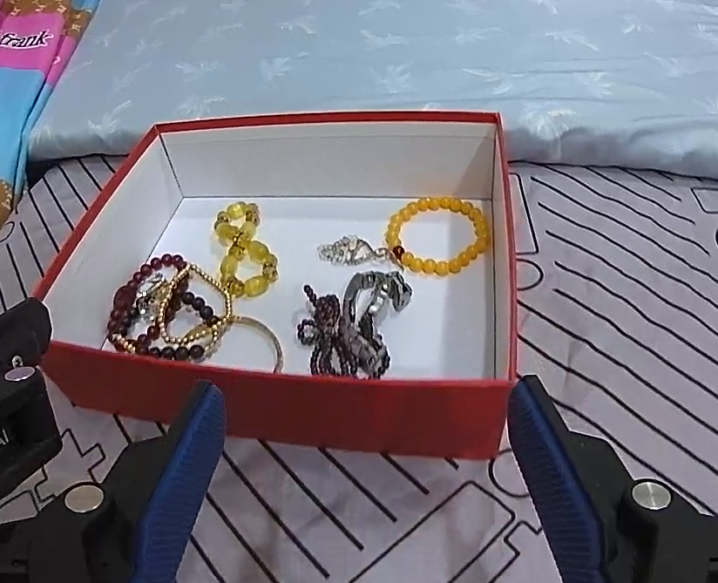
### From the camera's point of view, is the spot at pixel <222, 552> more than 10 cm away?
yes

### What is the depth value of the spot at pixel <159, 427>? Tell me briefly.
The spot at pixel <159, 427> lies at roughly 26.0 cm from the camera.

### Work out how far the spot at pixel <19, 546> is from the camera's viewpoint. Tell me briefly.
Seen from the camera, the spot at pixel <19, 546> lies at a depth of 6.6 cm.

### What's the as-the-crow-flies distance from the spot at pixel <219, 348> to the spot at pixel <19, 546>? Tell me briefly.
Between the spot at pixel <219, 348> and the spot at pixel <19, 546>, the distance is 22.3 cm.

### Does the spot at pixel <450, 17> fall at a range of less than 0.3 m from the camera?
no

